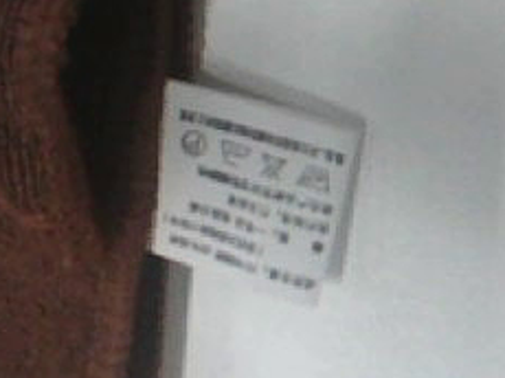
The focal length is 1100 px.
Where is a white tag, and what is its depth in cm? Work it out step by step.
Location: (255, 172)
Opposite edges: (160, 169), (345, 215)
Size in pixels = √((345 - 160)² + (215 - 169)²) = 191 px
True size ≈ 2.5 cm
Distance from the camera = focal length × true size / size in pixels = 1100 × 2.5 / 191 = 14.4 cm
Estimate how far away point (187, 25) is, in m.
0.141
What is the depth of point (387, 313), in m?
0.134
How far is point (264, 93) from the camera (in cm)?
13.8
